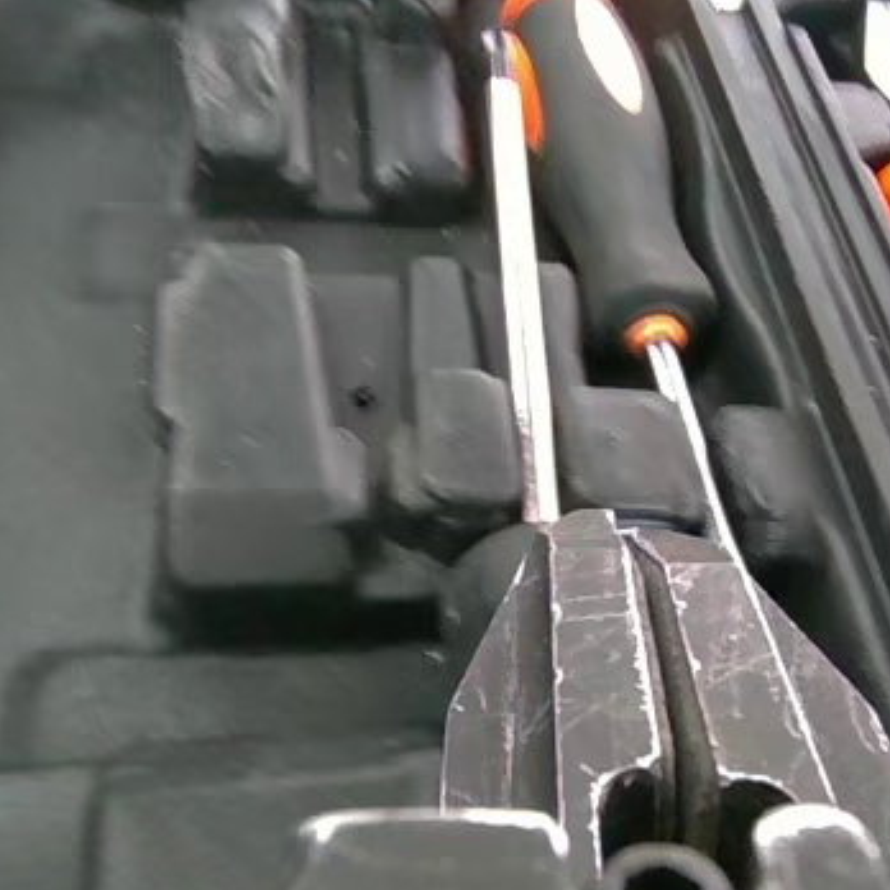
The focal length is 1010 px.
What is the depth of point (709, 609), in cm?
7.8
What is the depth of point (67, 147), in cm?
16.4
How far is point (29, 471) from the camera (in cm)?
13.3
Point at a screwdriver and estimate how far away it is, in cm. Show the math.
Pixel: (597, 113)
Edges: (578, 281), (686, 249)
Size in pixels = √((686 - 578)² + (281 - 249)²) = 113 px
True size ≈ 1.8 cm
Depth = focal length · true size / size in pixels = 1010 · 1.8 / 113 = 16.1 cm
